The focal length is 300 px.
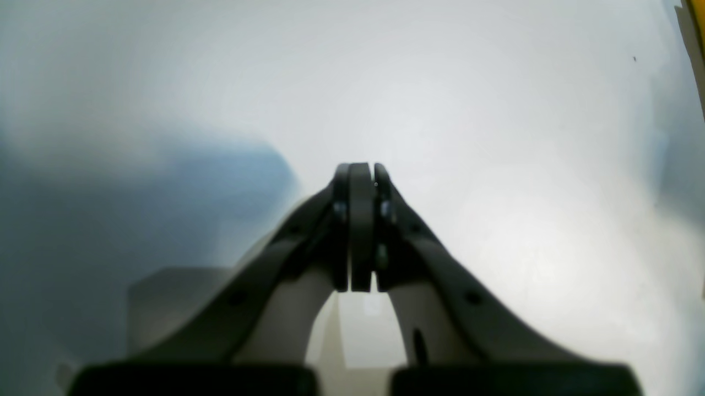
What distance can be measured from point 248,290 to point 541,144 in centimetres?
16.9

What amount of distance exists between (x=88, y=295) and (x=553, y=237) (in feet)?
0.81

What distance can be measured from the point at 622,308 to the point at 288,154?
205mm

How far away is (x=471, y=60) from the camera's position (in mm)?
166

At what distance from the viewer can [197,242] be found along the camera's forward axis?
15.6 centimetres

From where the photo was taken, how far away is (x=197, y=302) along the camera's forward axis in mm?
152

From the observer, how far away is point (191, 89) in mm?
157

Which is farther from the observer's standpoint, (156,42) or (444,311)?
(156,42)

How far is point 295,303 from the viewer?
7.9 centimetres

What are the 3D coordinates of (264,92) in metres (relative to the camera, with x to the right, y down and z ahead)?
(-0.050, -0.058, 0.160)

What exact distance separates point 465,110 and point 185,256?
16.9cm

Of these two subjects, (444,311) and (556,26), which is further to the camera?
(556,26)

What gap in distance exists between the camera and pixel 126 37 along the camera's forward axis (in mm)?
156

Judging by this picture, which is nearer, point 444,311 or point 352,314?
point 444,311

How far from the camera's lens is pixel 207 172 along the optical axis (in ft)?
0.52

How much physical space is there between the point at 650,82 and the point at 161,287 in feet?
0.96

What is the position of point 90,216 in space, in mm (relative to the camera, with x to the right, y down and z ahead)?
(-138, 8, 153)

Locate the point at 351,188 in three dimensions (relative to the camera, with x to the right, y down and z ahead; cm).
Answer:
(-0.2, -0.4, 10.1)

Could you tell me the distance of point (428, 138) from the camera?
16.3 centimetres

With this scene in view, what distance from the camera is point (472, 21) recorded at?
16.7 centimetres

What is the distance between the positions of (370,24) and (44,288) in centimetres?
21.6
